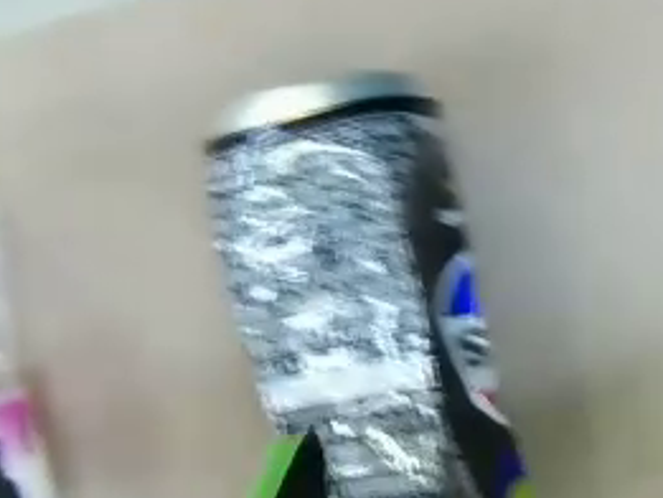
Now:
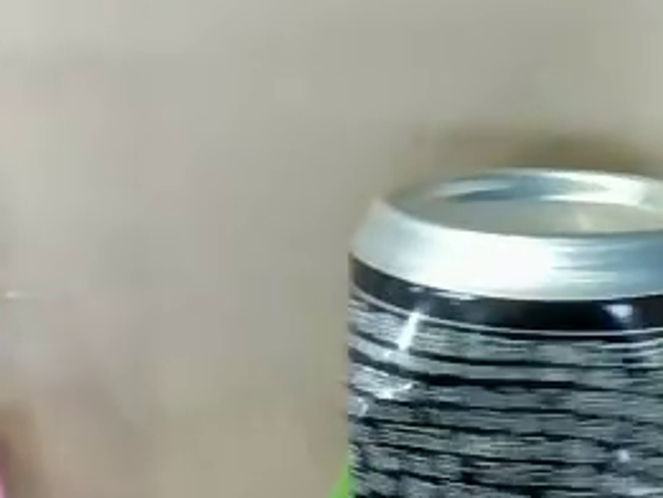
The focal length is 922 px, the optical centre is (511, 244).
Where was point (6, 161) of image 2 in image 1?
[13, 186]
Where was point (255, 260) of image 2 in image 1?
[188, 210]
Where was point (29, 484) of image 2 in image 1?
[50, 427]
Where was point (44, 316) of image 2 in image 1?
[50, 289]
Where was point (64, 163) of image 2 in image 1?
[54, 177]
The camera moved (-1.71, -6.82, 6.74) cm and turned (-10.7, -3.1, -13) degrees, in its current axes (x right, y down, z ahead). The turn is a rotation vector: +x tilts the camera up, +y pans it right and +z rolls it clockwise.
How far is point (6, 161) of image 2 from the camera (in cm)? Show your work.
Match in image 1: (13, 186)
Lens distortion: too large to triangulate
Depth by eye ≈ 14.7 cm
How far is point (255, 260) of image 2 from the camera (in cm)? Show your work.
Match in image 1: (188, 210)
Lens distortion: too large to triangulate
Depth by eye ≈ 14.9 cm
